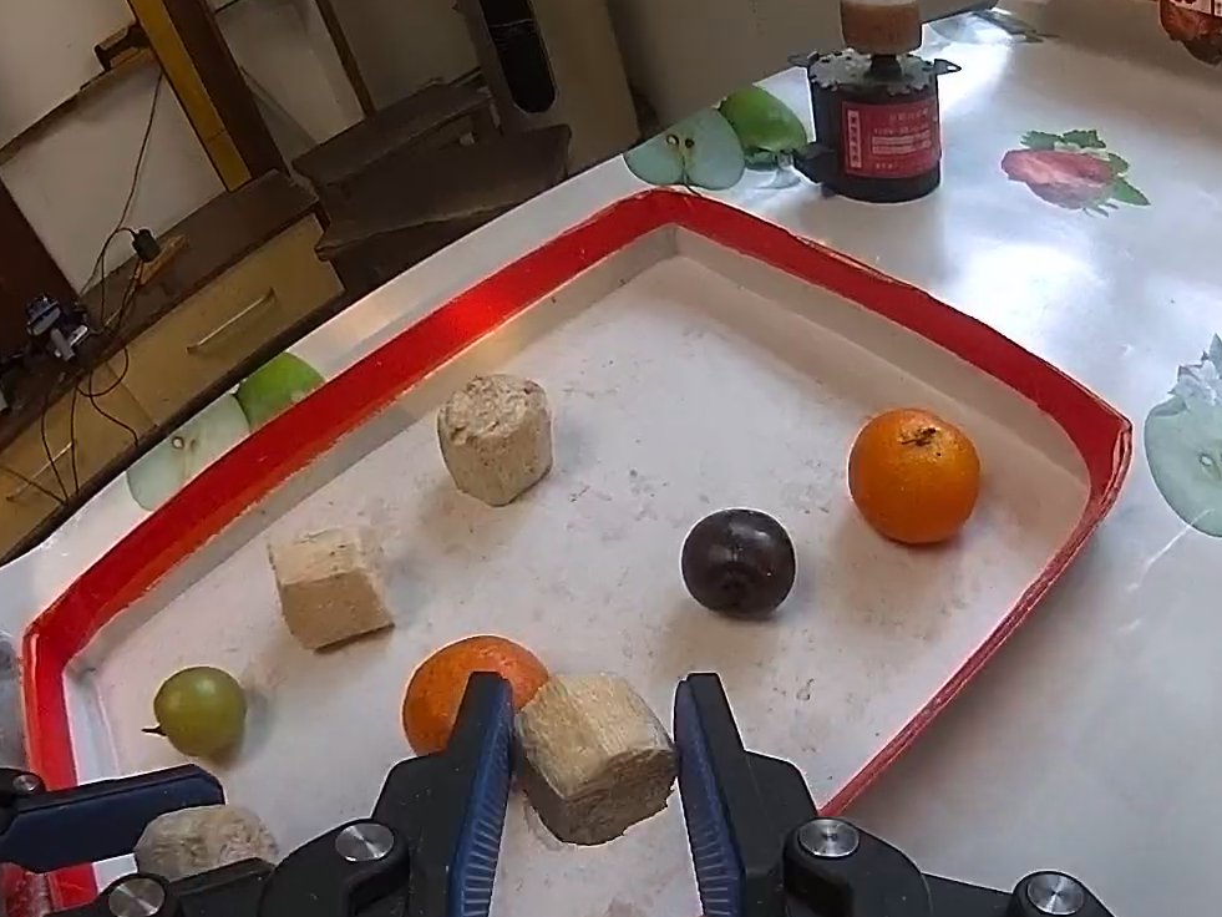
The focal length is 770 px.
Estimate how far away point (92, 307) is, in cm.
157.1
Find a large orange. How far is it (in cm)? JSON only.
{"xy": [917, 475], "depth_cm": 17.5}
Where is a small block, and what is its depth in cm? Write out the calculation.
Location: (329, 587)
Opposite edges: (316, 532), (343, 640)
Apparent size = sqrt((343 - 316)**2 + (640 - 532)**2) = 111 px
Real size ~ 3.2 cm
Depth = focal length * real size / apparent size = 770 * 3.2 / 111 = 22.2 cm
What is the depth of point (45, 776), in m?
0.179
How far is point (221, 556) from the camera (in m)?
0.254
